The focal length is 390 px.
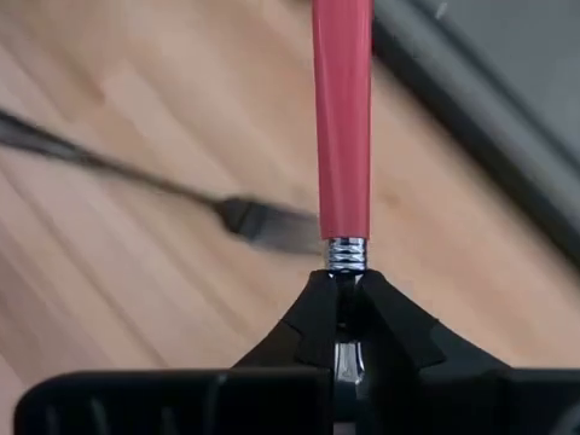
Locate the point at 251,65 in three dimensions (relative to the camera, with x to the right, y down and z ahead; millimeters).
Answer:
(-24, -99, 257)

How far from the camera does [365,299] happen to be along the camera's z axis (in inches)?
3.49

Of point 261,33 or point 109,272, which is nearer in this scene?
point 109,272

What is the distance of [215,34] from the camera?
0.259 meters

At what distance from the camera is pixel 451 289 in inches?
9.31

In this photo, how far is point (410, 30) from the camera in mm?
265

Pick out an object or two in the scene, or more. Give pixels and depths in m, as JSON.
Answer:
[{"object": "ribbed collar", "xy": [344, 253], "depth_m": 0.099}, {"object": "red-handled utensil", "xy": [342, 121], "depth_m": 0.105}]

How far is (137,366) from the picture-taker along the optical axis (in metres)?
0.199

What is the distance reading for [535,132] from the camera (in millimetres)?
272

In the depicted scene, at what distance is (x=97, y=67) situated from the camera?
0.786 feet

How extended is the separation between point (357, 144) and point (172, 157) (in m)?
0.154

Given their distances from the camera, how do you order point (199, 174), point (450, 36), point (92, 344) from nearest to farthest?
1. point (92, 344)
2. point (199, 174)
3. point (450, 36)

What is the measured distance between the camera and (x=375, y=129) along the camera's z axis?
258 millimetres

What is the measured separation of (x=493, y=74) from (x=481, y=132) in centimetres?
6.2

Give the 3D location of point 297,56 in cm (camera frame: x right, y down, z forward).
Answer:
(0.6, -10.9, 26.4)

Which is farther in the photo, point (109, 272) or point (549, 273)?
point (549, 273)

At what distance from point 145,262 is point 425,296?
0.533 ft

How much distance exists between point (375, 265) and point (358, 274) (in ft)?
0.458
